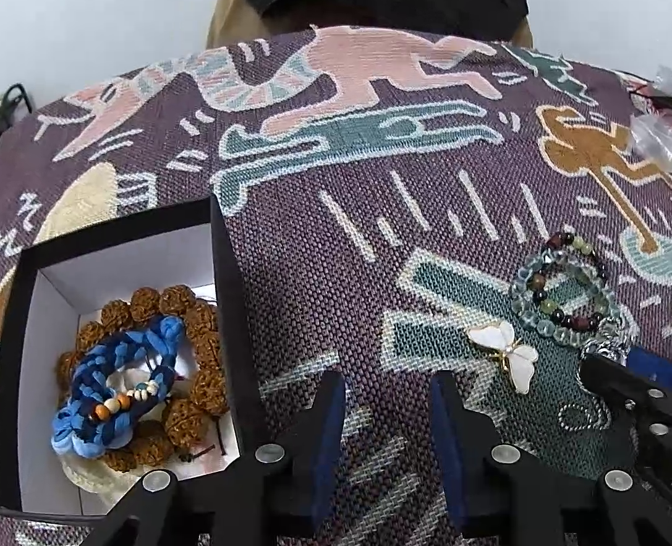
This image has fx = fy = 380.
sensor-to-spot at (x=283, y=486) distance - 71 millimeters
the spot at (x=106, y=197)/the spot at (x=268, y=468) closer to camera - The spot at (x=268, y=468)
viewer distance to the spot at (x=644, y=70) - 617 millimeters
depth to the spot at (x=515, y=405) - 154 millimeters
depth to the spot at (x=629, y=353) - 152 millimeters
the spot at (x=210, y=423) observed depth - 141 millimeters
